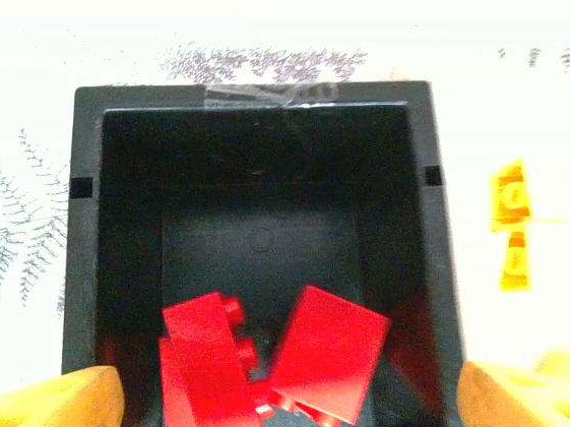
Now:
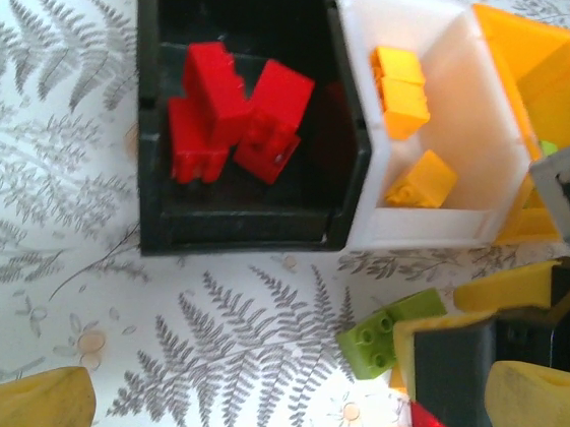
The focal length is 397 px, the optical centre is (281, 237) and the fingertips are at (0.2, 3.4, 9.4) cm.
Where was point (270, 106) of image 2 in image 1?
[308, 389]
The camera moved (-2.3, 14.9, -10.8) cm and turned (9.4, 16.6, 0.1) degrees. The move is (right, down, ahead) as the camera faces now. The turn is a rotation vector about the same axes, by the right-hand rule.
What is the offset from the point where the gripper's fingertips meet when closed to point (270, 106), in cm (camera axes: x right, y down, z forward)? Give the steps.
Same point in image 1: (308, 389)
Lens distortion: small
Corrected for the turn = (308, 389) rotated by (-9.4, -16.6, -0.1) degrees = (189, 475)
Shift in y = 475 - 106 = 369 px
Pixels from centre = 475 - 237 = 238 px
Depth = (focal length × move down - pixels from centre × move ahead) / shift = (397 × 14.9 - 238 × (-10.8)) / 369 = (5915.3 - (-2570.4)) / 369 = 8485.7 / 369 = 23.0 cm
Right of the camera = (x - centre x) × depth / focal length = (270 - 281) × 23.0 / 397 = -0.6 cm
Down from the camera = (y - centre y) × depth / focal length = (106 - 237) × 23.0 / 397 = -7.6 cm
Offset = (right, down, depth) - fingertips = (-0.6, -7.6, 23.0) - (0.2, 3.4, 9.4) = (-0.8, -11.0, 13.6) cm
Would the fingertips close on that exact spot? no
